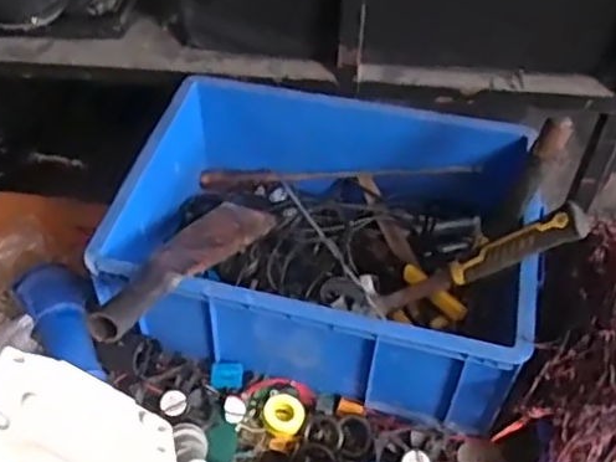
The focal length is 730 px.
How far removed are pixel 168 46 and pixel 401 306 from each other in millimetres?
511

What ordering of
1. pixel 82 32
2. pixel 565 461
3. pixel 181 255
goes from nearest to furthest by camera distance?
pixel 565 461
pixel 181 255
pixel 82 32

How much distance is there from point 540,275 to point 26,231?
69.9cm

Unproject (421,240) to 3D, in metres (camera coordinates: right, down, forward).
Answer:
(0.155, 0.013, 1.013)

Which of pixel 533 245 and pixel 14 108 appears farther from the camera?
pixel 14 108

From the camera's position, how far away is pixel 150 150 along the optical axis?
0.906 meters

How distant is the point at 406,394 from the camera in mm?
830

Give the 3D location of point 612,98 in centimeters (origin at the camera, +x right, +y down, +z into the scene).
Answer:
(40.7, -17.7, 100.9)

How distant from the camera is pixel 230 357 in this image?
87.7 cm

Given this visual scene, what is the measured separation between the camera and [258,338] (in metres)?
0.886

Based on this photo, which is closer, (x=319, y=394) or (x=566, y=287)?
(x=566, y=287)

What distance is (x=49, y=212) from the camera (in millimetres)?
1051

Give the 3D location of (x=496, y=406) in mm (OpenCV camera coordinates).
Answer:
(202, 189, 805)

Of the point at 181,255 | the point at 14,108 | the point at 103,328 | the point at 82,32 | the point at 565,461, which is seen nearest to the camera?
the point at 103,328

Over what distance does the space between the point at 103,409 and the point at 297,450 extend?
0.623 meters

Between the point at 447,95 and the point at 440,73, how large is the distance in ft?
0.107

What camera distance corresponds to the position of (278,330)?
2.914 feet

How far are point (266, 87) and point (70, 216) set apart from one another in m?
0.343

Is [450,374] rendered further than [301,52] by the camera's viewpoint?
No

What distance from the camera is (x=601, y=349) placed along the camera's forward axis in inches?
29.52

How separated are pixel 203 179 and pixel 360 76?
28.2cm

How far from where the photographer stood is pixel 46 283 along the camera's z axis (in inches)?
34.38

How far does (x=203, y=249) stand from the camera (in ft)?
2.783
